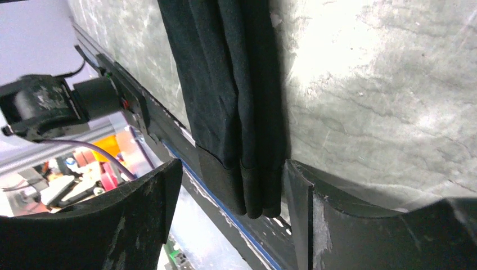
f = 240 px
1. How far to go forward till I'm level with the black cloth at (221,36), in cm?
4.5 centimeters in the pointing direction.
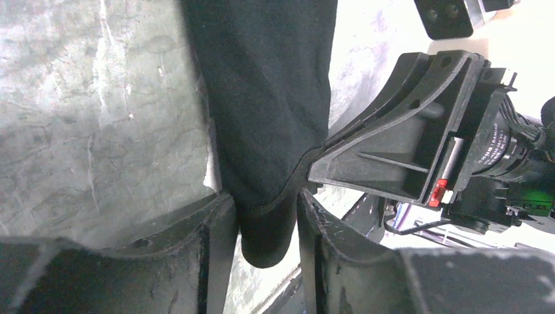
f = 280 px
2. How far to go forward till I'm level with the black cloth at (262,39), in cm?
3.7 centimeters in the pointing direction.
